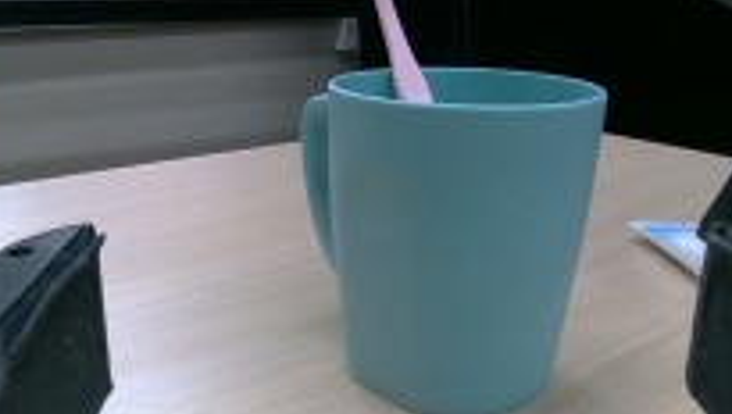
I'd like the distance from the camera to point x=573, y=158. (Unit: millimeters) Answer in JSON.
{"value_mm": 223}
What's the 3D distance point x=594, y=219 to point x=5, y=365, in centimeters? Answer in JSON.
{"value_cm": 41.6}
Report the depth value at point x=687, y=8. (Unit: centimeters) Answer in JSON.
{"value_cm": 112.4}
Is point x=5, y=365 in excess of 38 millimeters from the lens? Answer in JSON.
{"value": true}
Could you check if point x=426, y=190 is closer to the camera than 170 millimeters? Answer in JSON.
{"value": false}
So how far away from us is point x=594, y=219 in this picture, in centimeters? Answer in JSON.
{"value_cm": 45.2}
